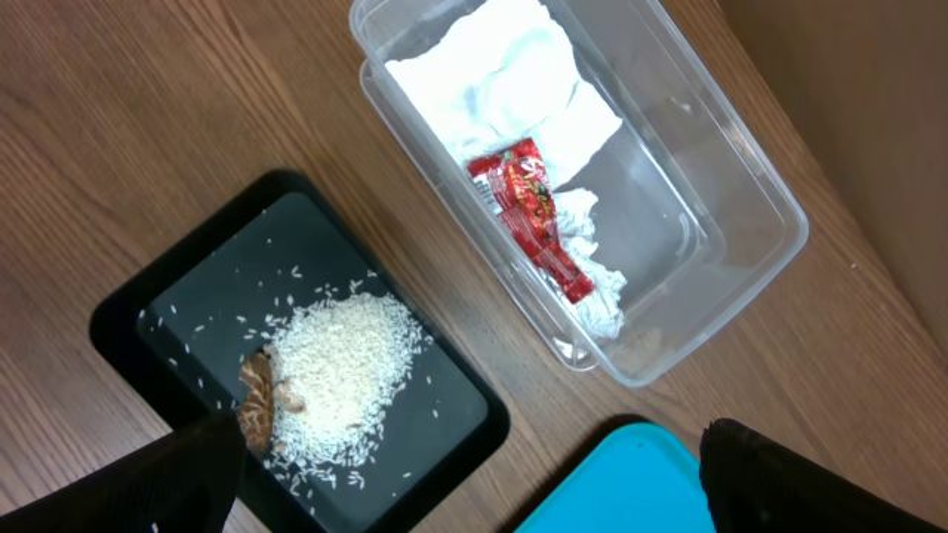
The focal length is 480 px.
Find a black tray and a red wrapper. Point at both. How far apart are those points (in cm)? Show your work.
Black tray: pixel (461, 431), depth ~ 40.4 cm
Red wrapper: pixel (533, 215), depth ~ 37.5 cm
Offset across the image ~ 18.7 cm
Depth offset = 40.4 - 37.5 = 2.9 cm
Distance = sqrt(offset across the image**2 + depth offset**2) = sqrt(18.7**2 + 2.9**2) = 18.9 cm
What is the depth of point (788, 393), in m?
0.458
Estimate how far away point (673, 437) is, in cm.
42.8
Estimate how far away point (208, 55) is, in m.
0.379
